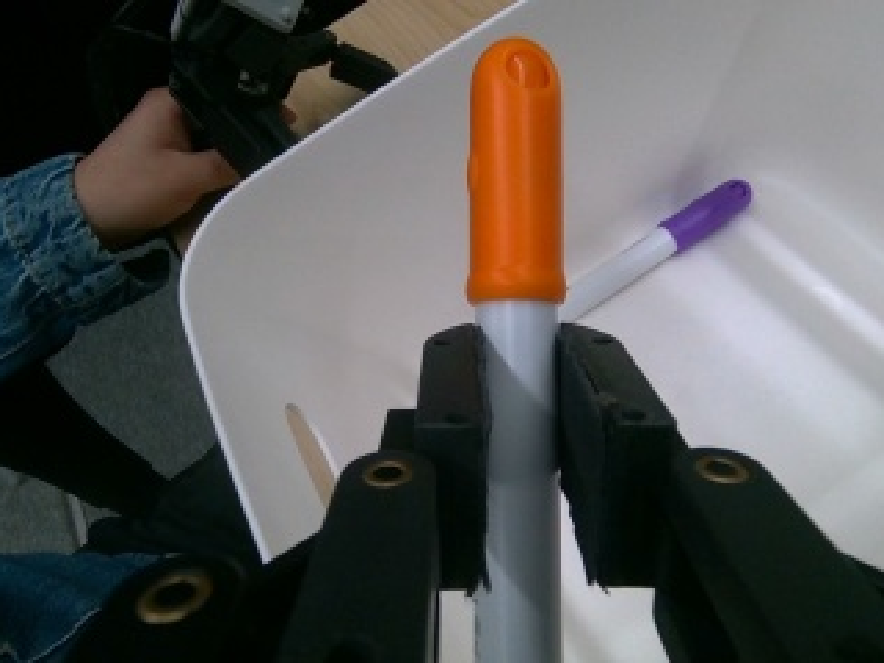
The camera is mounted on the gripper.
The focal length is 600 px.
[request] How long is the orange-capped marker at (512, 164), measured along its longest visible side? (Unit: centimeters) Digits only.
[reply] 4.1
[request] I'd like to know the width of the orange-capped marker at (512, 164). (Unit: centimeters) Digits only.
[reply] 1.4
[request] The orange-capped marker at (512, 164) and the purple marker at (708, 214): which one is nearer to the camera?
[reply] orange-capped marker
